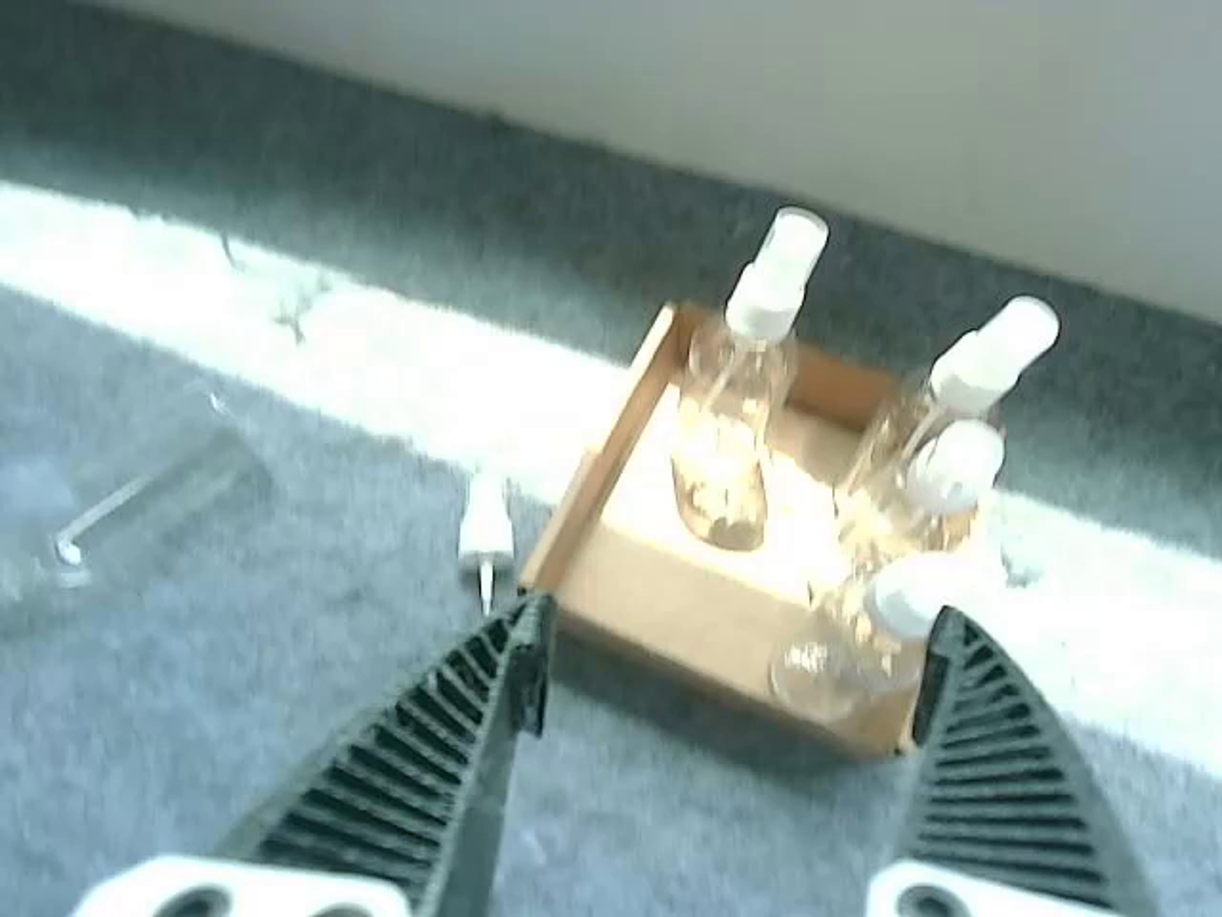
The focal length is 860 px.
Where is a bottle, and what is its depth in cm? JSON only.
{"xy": [739, 358], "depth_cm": 31.5}
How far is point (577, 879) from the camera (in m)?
0.311
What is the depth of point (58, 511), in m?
0.367
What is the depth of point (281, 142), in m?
0.481
